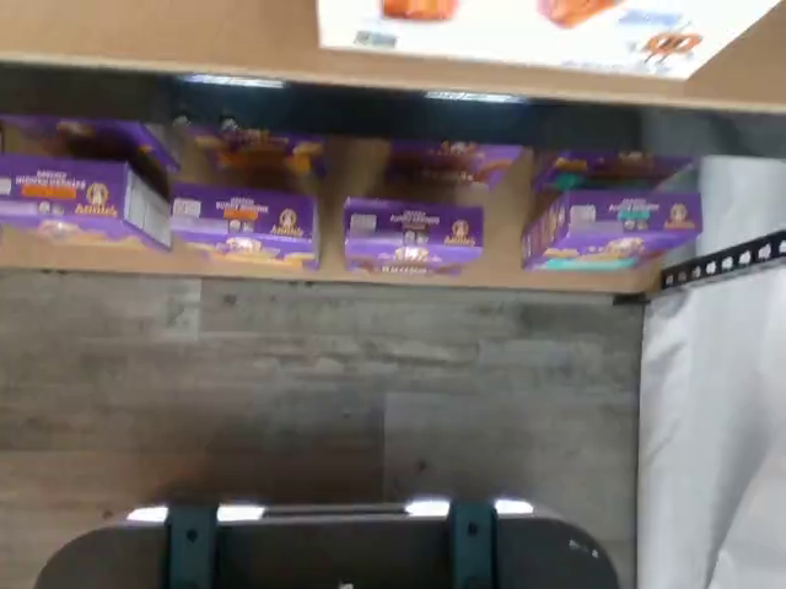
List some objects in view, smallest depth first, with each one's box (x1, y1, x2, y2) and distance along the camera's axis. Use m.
white cardboard box: [318, 0, 779, 80]; 0.254 m
purple snack box: [0, 155, 171, 249]; 0.712 m
purple snack box: [172, 184, 318, 269]; 0.729 m
purple snack box: [344, 199, 484, 275]; 0.738 m
purple snack box: [523, 190, 702, 270]; 0.751 m
purple snack box: [0, 115, 179, 171]; 0.804 m
purple snack box: [187, 124, 325, 177]; 0.848 m
purple snack box: [386, 140, 522, 188]; 0.853 m
purple snack box: [533, 150, 694, 191]; 0.872 m
white curtain: [639, 157, 786, 589]; 0.975 m

